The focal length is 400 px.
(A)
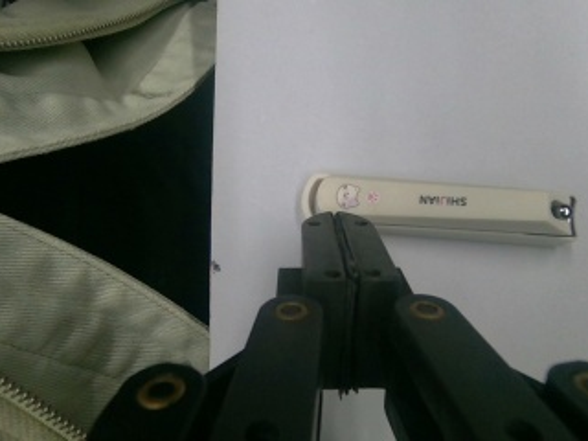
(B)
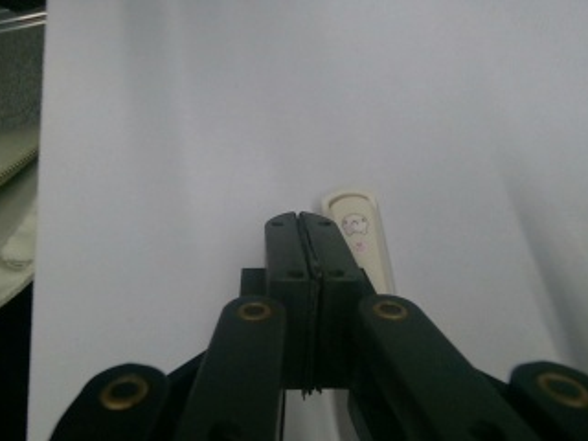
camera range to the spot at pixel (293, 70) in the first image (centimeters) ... 13.1
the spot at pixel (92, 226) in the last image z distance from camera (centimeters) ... 12.4
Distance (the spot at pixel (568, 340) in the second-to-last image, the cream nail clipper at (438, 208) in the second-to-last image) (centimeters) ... 4.8
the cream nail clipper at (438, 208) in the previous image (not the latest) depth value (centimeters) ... 11.2
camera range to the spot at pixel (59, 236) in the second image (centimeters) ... 12.4
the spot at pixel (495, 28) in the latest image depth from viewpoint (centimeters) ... 14.2
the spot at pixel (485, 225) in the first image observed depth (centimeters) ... 10.8
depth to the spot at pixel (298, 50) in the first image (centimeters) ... 13.2
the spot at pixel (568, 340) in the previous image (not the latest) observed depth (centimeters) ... 10.3
